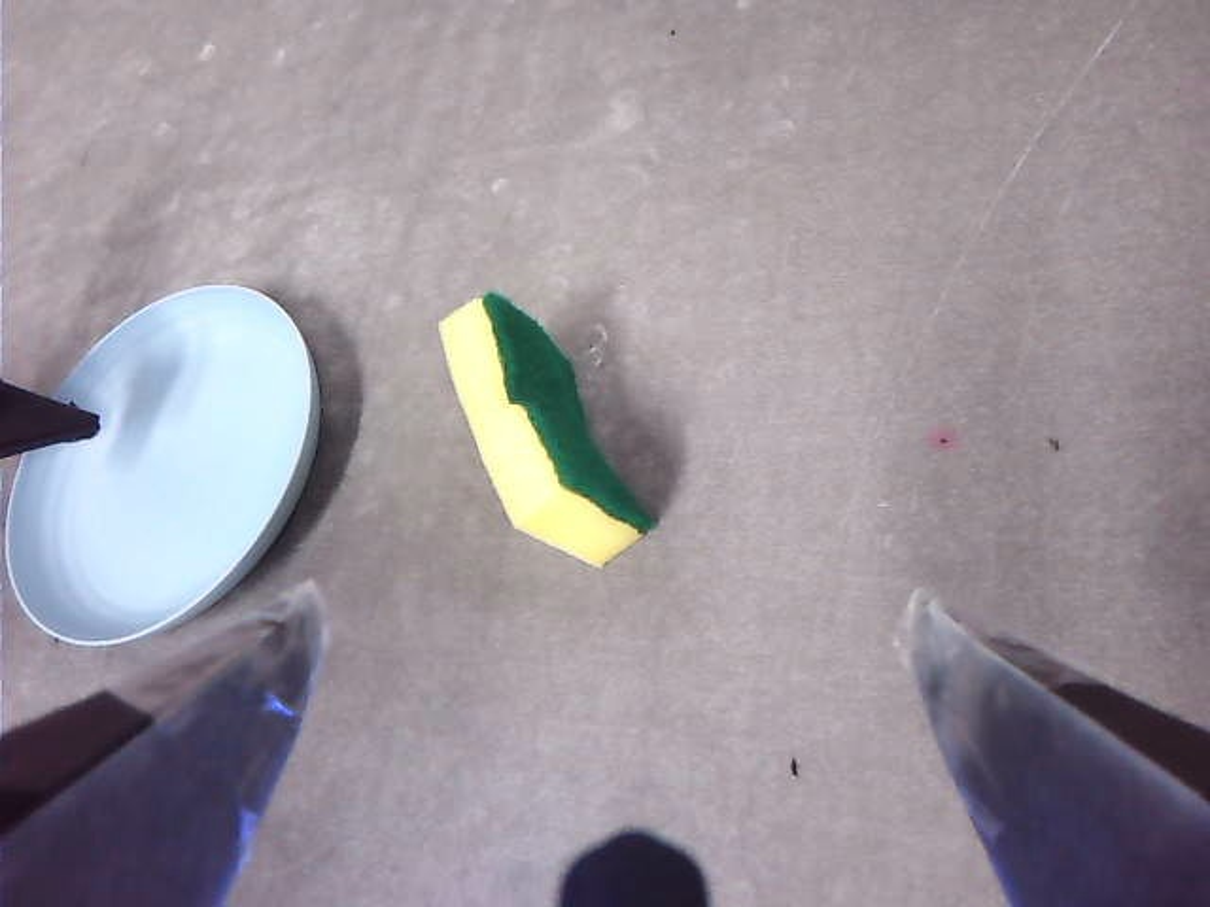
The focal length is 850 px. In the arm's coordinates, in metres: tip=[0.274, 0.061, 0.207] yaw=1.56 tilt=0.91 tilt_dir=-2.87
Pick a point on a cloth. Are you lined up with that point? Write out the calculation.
Cloth: pixel (543, 431)
Spot straight below the gripper: (803, 779)
Offset right in the picture ≈ -0.074 m
Offset up in the picture ≈ 0.113 m
Picture right, in the arm's axes = (cos(yaw), sin(yaw)) = (cos(1.56), sin(1.56)) = (0.011, 1.000)
Picture up, in the arm's axes = (-sin(yaw), cos(yaw)) = (-1.000, 0.011)
Move = offset right × picture right + offset up × picture up = -0.074 × (0.011, 1.000) + 0.113 × (-1.000, 0.011) = (-0.114, -0.073) m
New position = tip + move = (0.274, 0.061) + (-0.114, -0.073) = (0.160, -0.012) m
Length of the move = √((-0.114)² + (-0.073)²) = 0.135 m
Lined up (within 0.02 m)? 0.135 ≥ 0.02, so no
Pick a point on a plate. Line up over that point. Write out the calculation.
Plate: pixel (163, 463)
Spot straight below the gripper: (803, 779)
Offset right in the picture ≈ -0.326 m
Offset up in the picture ≈ 0.168 m
Picture right, in the arm's axes = (cos(yaw), sin(yaw)) = (cos(1.56), sin(1.56)) = (0.011, 1.000)
Picture up, in the arm's axes = (-sin(yaw), cos(yaw)) = (-1.000, 0.011)
Move = offset right × picture right + offset up × picture up = -0.326 × (0.011, 1.000) + 0.168 × (-1.000, 0.011) = (-0.172, -0.324) m
New position = tip + move = (0.274, 0.061) + (-0.172, -0.324) = (0.102, -0.263) m
Length of the move = √((-0.172)² + (-0.324)²) = 0.367 m
Lined up before moving (within 0.02 m)? 0.367 ≥ 0.02, so no
